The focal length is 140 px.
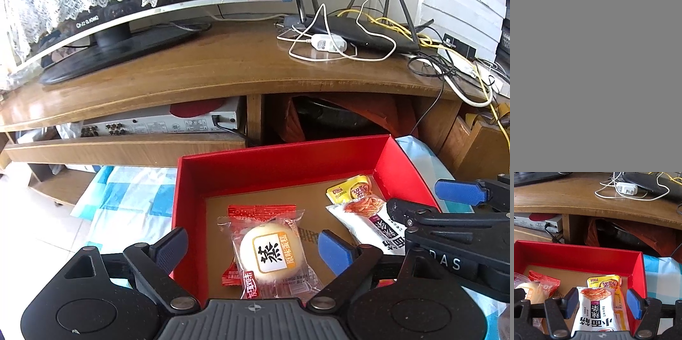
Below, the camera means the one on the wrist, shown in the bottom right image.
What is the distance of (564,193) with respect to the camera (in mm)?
340

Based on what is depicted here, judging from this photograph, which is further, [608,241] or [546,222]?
[608,241]

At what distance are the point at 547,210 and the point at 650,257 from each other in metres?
0.263

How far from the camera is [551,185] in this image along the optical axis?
0.403 metres

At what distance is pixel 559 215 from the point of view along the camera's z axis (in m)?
0.371

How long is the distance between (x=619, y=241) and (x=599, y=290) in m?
0.218

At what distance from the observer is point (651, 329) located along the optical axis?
5.7 cm

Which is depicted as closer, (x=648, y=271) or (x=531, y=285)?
(x=531, y=285)

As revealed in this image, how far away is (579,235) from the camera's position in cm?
40.1

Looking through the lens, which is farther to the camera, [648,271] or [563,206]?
[648,271]

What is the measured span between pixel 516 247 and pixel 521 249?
17 mm

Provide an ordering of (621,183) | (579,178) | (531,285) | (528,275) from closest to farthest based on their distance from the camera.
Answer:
(531,285)
(528,275)
(621,183)
(579,178)

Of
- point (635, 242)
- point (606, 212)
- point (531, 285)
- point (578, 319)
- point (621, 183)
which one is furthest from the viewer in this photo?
point (635, 242)

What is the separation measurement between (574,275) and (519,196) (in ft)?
0.938

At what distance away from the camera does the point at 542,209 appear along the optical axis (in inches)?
11.35

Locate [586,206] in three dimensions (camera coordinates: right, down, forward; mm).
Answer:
(-23, -99, 275)

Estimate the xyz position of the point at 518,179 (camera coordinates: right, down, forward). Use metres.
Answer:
(-0.342, -0.325, 0.476)

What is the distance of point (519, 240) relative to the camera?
292 millimetres

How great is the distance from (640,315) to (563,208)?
25.7cm

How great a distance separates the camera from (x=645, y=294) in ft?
0.652

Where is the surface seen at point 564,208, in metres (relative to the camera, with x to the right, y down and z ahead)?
(-0.070, -0.099, 0.280)

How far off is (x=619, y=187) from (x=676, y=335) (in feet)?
1.169

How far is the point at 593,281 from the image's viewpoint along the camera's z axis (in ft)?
0.923
